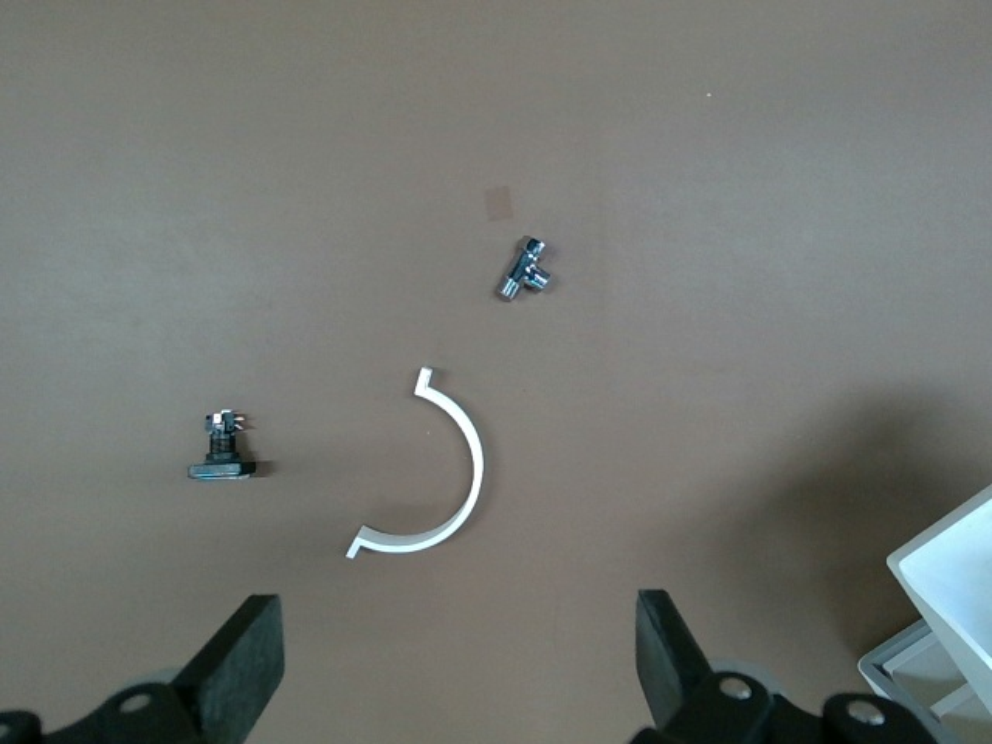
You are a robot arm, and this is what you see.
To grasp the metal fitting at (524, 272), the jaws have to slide right.
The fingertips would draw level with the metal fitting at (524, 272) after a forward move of 39.5 centimeters.
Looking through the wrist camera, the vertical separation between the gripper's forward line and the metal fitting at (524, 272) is 12.5 centimeters up.
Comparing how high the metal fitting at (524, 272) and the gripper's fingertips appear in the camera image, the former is higher.
